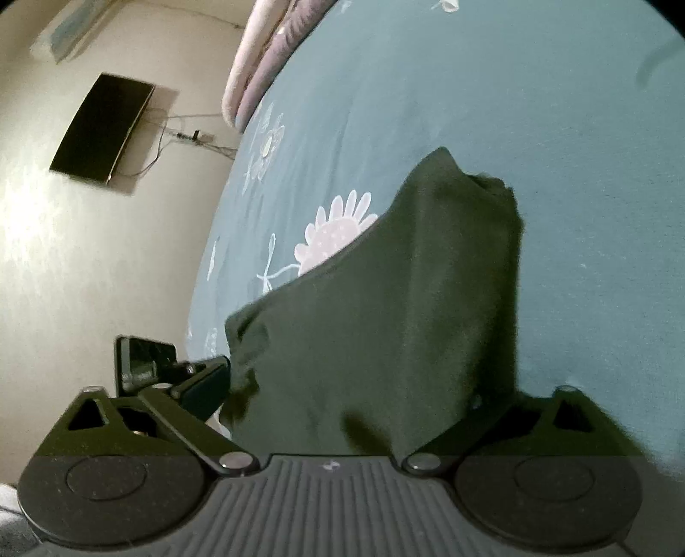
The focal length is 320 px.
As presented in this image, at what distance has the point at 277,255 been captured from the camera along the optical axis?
0.428 meters

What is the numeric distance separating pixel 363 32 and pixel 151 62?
2.046m

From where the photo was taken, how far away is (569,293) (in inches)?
4.08

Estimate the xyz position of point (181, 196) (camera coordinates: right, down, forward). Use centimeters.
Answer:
(-91.4, -59.6, 166.9)

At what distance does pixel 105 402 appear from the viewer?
0.236 ft

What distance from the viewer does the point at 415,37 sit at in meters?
0.236

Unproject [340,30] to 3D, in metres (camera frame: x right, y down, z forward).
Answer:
(0.009, -0.523, 0.466)

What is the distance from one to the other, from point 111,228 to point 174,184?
0.457m

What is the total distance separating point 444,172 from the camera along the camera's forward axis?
133 mm

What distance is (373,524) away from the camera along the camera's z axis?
44 millimetres

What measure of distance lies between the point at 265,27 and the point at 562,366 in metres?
1.209

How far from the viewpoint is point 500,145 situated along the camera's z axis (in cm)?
14.5

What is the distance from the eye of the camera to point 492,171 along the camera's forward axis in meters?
0.149

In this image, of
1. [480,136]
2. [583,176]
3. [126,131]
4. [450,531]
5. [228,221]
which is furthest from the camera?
[126,131]

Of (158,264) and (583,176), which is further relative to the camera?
(158,264)

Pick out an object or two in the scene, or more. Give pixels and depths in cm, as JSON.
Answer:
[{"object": "dark screen", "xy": [103, 129], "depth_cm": 137.8}]

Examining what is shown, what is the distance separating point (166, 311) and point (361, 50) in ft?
5.667

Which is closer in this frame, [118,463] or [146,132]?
[118,463]
